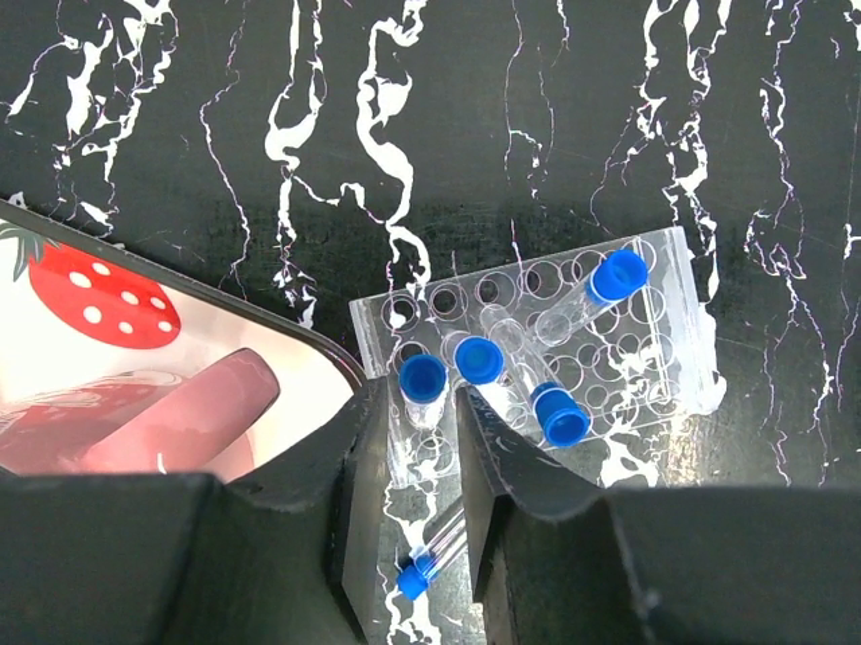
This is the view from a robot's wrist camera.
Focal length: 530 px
From the camera's view, which side of the blue cap at (479,362) faces away from the blue-capped tube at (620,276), right or left, so a sideways reach there won't hit the blue-capped tube? Answer: left
If the blue cap at (479,362) tows the blue-capped tube behind it, which way is the pair heading in the image, left or right? Answer: left
